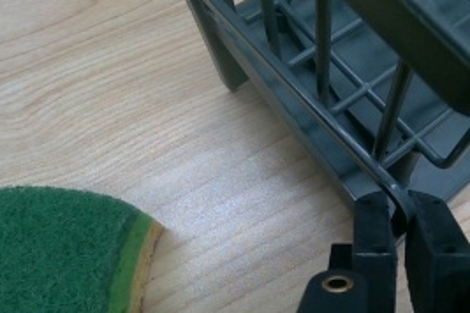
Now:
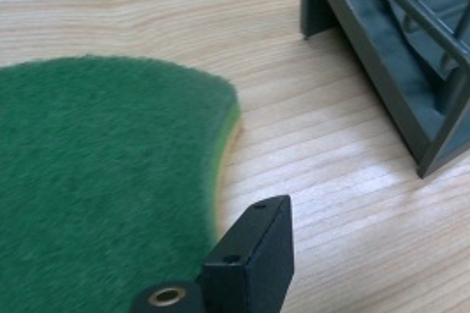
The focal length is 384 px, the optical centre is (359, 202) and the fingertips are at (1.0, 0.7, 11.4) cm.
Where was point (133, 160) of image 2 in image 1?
out of view
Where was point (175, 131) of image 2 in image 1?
[51, 290]
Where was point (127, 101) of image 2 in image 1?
out of view
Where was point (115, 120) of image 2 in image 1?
out of view
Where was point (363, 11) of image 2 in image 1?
[278, 79]
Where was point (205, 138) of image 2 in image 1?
[92, 290]
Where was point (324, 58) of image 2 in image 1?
[256, 115]
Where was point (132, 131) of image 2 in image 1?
out of view
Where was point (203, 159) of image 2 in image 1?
out of view
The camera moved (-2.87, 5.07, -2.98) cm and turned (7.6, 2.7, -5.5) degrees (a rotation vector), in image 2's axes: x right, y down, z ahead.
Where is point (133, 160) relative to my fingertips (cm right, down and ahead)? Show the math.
In image 1: out of view, so can't triangulate
Depth ≈ 11.5 cm
Right of the camera = (x - centre x) · depth / focal length = (133 - 359) · 11.5 / 384 = -6.8 cm
Down from the camera = (y - centre y) · depth / focal length = (160 - 202) · 11.5 / 384 = -1.3 cm
Offset = (right, down, depth) - fingertips = (-6.8, -1.3, 11.5) - (1.0, 0.7, 11.4) = (-7.8, -2.0, 0.1) cm
If I closed now, would that point be between the fingertips? no
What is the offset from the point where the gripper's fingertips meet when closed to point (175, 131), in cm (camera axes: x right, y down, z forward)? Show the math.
In image 1: (51, 290)
Lens distortion: small
Without the rotation = (51, 290) rotated by (-7.6, -2.7, 5.5) degrees = (-2, 317)
Shift in y = 317 - 131 = 186 px
Pixels from centre = 317 - 202 = 115 px
Depth = (focal length · move down - pixels from centre · move ahead) / shift = (384 · 5.07 - 115 · (-2.98)) / 186 = (1946.88 - (-342.7)) / 186 = 2289.58 / 186 = 12.3 cm
Right of the camera = (x - centre x) · depth / focal length = (175 - 359) · 12.3 / 384 = -5.9 cm
Down from the camera = (y - centre y) · depth / focal length = (131 - 202) · 12.3 / 384 = -2.3 cm
Offset = (right, down, depth) - fingertips = (-5.9, -2.3, 12.3) - (1.0, 0.7, 11.4) = (-6.9, -3.0, 0.9) cm
If I closed now, would that point be between the fingertips? no
